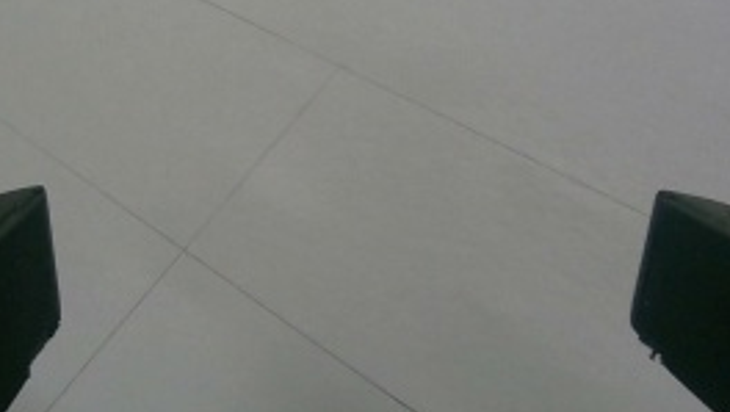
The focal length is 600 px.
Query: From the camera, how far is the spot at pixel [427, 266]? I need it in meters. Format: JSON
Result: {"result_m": 0.195}
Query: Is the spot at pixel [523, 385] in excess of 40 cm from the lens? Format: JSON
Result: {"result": false}
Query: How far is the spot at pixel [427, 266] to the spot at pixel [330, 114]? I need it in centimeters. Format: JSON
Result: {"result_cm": 6.7}
